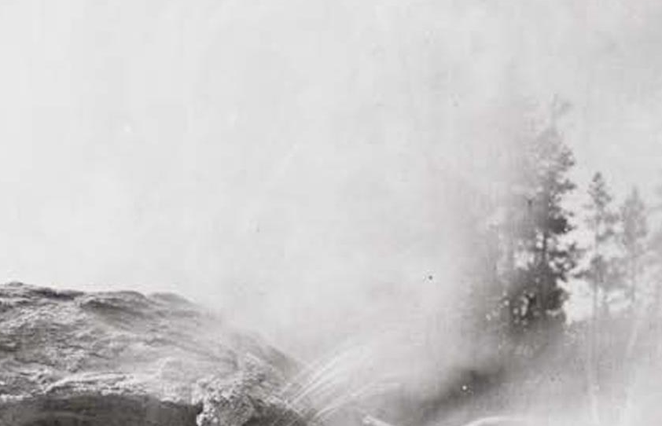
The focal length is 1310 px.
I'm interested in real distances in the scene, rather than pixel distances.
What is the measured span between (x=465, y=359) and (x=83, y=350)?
3226cm

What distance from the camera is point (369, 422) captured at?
20.3m

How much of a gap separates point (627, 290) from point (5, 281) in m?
37.5

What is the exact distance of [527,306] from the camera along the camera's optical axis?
2013 inches

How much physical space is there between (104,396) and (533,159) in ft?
110

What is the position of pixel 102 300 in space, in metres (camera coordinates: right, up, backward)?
(-3.29, -1.27, -18.68)

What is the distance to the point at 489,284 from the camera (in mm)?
50585

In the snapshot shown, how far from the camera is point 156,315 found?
740 inches

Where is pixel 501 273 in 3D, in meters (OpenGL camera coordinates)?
(6.37, -2.32, -50.65)

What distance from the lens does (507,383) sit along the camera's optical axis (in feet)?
160

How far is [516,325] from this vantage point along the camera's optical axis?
166 feet

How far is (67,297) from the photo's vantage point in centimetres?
1877

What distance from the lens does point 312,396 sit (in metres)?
18.8

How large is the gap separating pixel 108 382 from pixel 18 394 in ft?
4.00

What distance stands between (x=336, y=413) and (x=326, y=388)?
14.9 inches

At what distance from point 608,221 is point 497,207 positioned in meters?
5.33

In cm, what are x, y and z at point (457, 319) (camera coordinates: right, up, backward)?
(452, -387, -4824)

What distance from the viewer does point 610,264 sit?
53711mm
